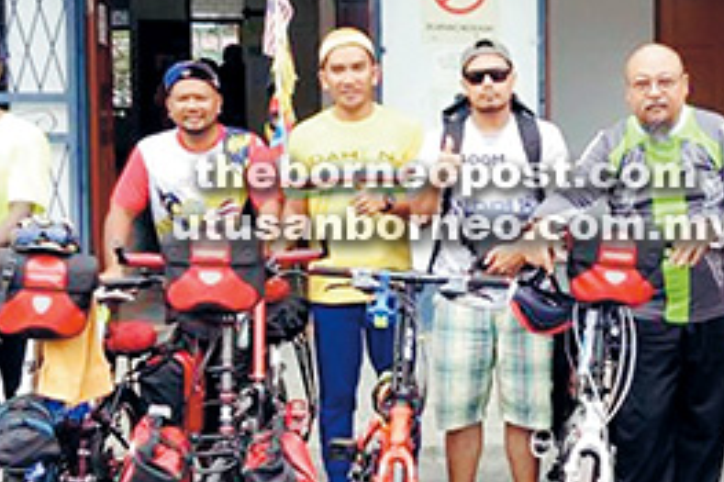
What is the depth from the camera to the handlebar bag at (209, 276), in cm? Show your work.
Edge pixels: (163, 275), (267, 275)
True size parallel to the image plane ~ 28.1 cm
Apparent size = 267 - 163 = 104 px
Focal length ~ 1400 px
Distance = focal length * true size / apparent size = 1400 * 28.1 / 104 = 378.3 cm
